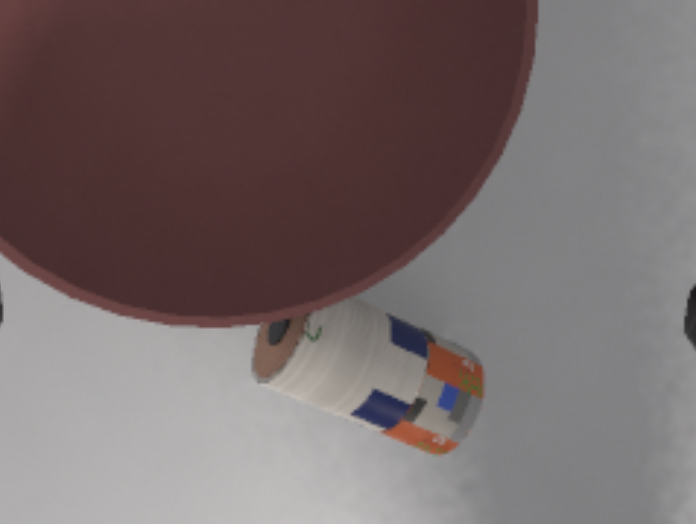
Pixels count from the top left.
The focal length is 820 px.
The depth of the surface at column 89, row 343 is 24.5 cm.
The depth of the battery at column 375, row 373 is 23.1 cm.
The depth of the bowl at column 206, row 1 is 20.2 cm.
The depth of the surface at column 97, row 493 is 27.0 cm.
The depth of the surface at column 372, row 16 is 21.1 cm.
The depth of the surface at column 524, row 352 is 28.0 cm.
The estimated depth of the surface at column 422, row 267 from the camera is 25.6 cm.
